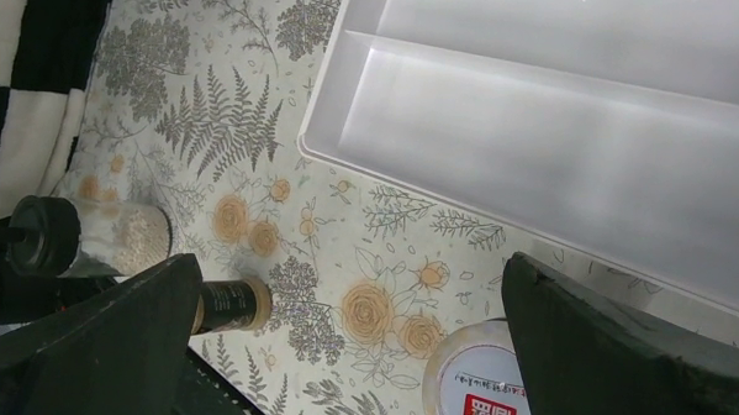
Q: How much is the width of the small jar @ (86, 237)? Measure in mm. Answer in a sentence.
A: The estimated width of the small jar @ (86, 237) is 64 mm.
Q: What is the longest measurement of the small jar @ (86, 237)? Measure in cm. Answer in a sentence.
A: Taking its longest dimension, the small jar @ (86, 237) measures about 11.7 cm.
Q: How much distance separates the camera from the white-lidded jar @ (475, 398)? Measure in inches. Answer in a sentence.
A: Along the camera's viewing axis, the white-lidded jar @ (475, 398) is 8.3 in out.
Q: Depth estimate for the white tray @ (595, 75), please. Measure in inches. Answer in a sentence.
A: In camera coordinates, the white tray @ (595, 75) has a depth of 11.4 in.
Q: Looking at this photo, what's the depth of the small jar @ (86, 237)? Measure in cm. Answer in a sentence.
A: The camera is separated from the small jar @ (86, 237) by 43.2 cm.
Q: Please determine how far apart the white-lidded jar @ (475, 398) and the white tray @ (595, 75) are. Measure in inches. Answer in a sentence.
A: Between the white-lidded jar @ (475, 398) and the white tray @ (595, 75), the distance is 7.3 in.
